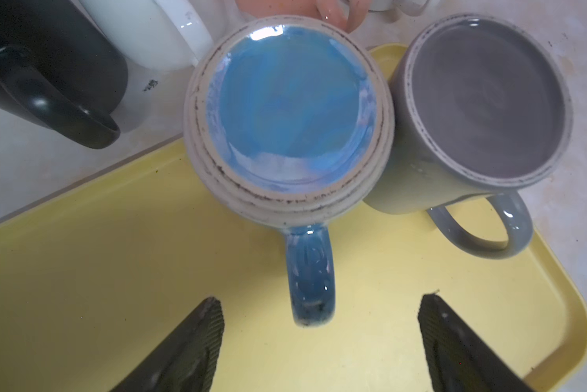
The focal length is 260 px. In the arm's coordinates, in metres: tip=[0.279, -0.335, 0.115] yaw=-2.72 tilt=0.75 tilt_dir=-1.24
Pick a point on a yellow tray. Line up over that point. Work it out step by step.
Yellow tray: at (67, 290)
Where the gripper would land: (314, 310)
Offset right in the image ≈ -0.158 m
Offset up in the image ≈ -0.004 m
Image right, in the arm's axes = (cos(yaw), sin(yaw)) = (cos(-2.72), sin(-2.72)) = (-0.912, -0.409)
Image up, in the arm's axes = (-sin(yaw), cos(yaw)) = (0.409, -0.912)
Move = offset right × image right + offset up × image up = -0.158 × (-0.912, -0.409) + (-0.004) × (0.409, -0.912) = (0.142, 0.068) m
Goal = tip + move = (0.279, -0.335) + (0.142, 0.068) = (0.421, -0.267) m
Length of the move = √(0.142² + 0.068²) = 0.157 m
Lined up to begin with (within 0.02 m)? 0.157 ≥ 0.02, so no
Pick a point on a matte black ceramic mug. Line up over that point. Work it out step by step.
Matte black ceramic mug: at (25, 55)
Where the gripper would land: (314, 310)
Offset right in the image ≈ -0.148 m
Offset up in the image ≈ 0.111 m
Image right, in the arm's axes = (cos(yaw), sin(yaw)) = (cos(-2.72), sin(-2.72)) = (-0.912, -0.409)
Image up, in the arm's axes = (-sin(yaw), cos(yaw)) = (0.409, -0.912)
Move = offset right × image right + offset up × image up = -0.148 × (-0.912, -0.409) + 0.111 × (0.409, -0.912) = (0.180, -0.041) m
Goal = tip + move = (0.279, -0.335) + (0.180, -0.041) = (0.459, -0.376) m
Length of the move = √(0.180² + (-0.041)²) = 0.185 m
Lined up to begin with (within 0.02 m)? 0.185 ≥ 0.02, so no
